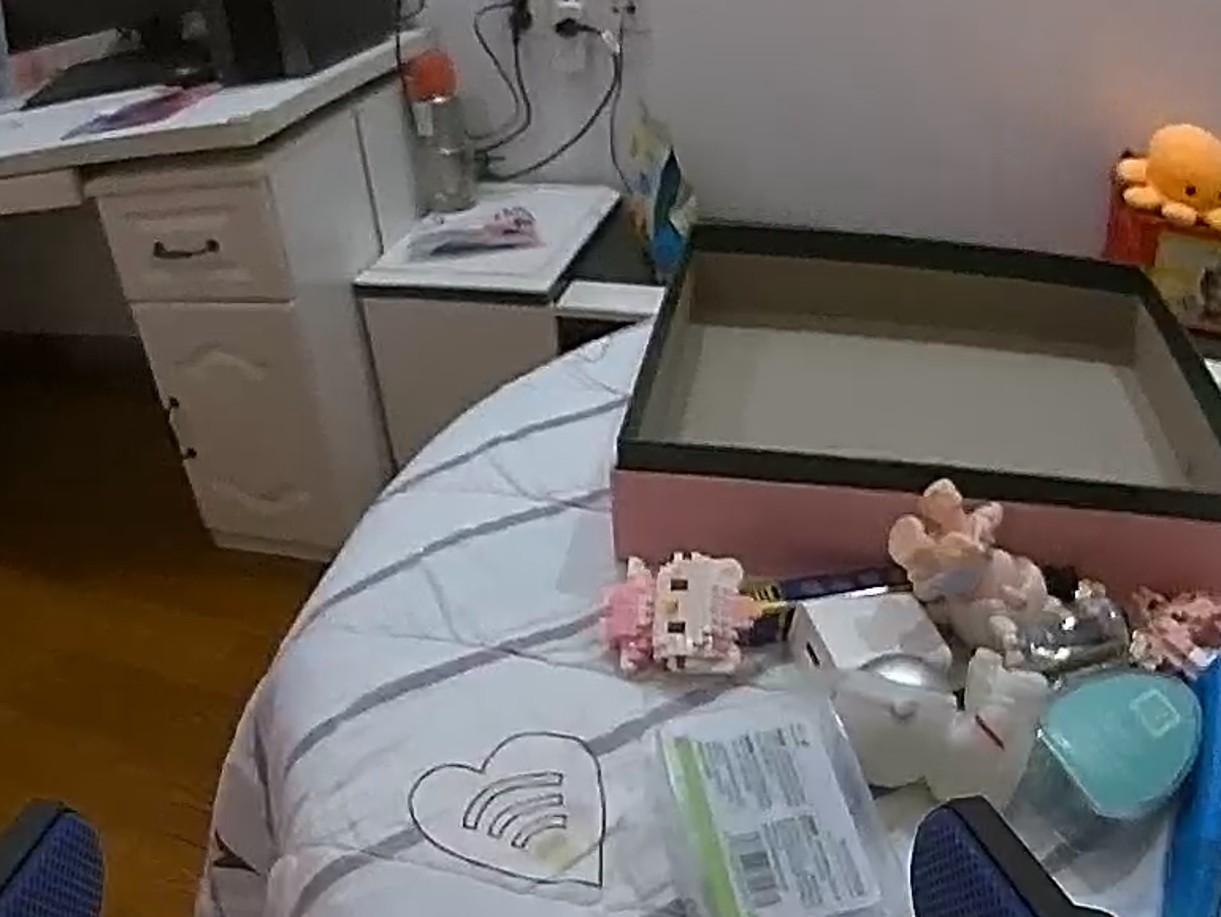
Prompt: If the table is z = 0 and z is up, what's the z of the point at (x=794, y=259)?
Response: About 0.031 meters

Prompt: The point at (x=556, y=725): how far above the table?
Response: About 0.000 meters

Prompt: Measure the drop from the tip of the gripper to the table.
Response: About 0.160 meters

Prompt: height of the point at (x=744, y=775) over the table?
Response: About 0.031 meters

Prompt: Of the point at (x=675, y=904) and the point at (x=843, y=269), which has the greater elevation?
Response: The point at (x=843, y=269)

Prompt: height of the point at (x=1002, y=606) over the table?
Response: About 0.024 meters

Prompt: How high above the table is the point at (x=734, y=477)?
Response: About 0.041 meters

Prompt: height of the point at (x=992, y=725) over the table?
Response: About 0.037 meters

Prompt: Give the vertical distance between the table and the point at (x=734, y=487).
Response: About 0.037 meters

